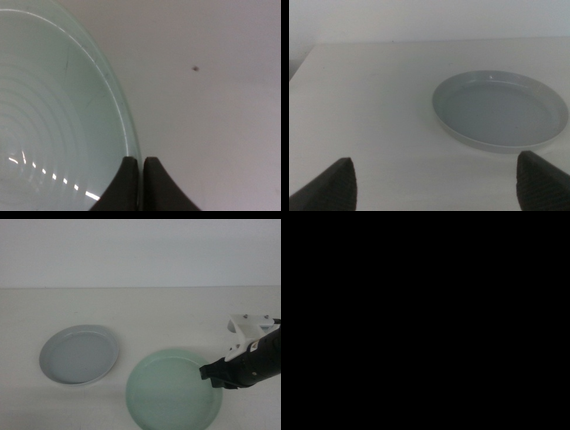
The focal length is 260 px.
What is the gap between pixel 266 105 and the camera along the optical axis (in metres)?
0.16

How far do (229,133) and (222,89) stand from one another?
2.7 cm

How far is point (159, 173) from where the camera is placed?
0.10 m

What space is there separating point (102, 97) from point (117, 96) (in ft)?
0.15

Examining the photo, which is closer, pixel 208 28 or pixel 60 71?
pixel 60 71

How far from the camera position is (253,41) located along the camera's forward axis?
167 mm

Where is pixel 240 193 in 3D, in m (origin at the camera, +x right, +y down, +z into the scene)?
(0.060, 0.053, 0.165)

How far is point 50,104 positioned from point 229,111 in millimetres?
107

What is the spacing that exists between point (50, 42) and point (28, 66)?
17mm

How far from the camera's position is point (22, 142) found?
138 millimetres

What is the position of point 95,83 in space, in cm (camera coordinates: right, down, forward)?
(-2.4, -1.2, 13.8)

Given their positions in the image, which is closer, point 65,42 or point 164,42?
point 65,42

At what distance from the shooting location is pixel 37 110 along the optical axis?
5.34 inches

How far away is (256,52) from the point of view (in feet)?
0.55

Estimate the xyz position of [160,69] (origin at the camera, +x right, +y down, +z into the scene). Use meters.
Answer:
(0.013, -0.024, 0.177)

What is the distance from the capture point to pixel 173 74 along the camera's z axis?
175 mm

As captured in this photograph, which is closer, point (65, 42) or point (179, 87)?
point (65, 42)

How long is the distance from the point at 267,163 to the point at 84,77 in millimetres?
118

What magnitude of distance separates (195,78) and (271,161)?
0.07 meters

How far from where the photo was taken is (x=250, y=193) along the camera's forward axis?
16.4 centimetres

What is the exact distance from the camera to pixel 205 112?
17.0 centimetres
